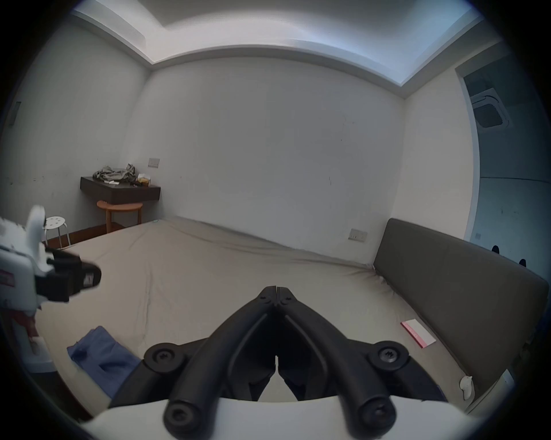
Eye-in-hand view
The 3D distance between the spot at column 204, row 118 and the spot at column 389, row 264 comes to 2.12 meters.
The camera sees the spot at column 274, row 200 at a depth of 1.36 meters.
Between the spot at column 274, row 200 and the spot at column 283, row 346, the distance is 1.31 meters.
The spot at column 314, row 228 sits 1.37 meters from the camera.
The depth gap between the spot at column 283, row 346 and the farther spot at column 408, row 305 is 0.64 meters.
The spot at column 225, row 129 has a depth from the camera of 1.30 meters.
